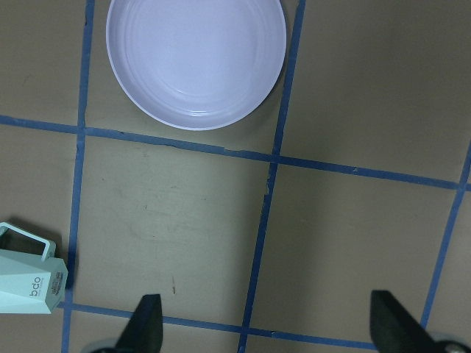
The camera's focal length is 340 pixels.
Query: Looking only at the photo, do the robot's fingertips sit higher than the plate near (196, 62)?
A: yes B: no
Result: B
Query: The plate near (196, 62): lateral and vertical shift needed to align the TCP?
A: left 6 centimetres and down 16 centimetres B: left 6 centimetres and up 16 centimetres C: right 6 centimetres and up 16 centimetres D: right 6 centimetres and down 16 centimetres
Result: B
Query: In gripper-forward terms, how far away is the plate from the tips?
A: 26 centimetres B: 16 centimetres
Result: A
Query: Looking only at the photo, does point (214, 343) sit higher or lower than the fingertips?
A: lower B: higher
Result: A
